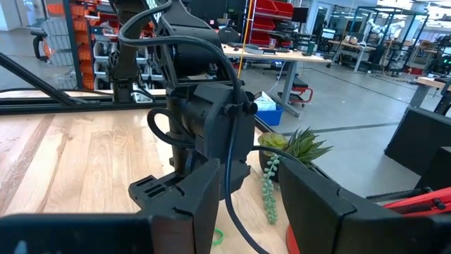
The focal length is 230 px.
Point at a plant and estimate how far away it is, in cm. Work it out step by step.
Pixel: (273, 162)
Edges: (268, 219), (271, 157)
Span in the image = sqrt((271 - 268)^2 + (219 - 157)^2) = 62 px
Actual span ≈ 11.2 cm
Depth = focal length * actual span / span in the image = 230 * 11.2 / 62 = 41.5 cm
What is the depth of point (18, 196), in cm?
35.6
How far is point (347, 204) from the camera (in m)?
0.063
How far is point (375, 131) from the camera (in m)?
2.837
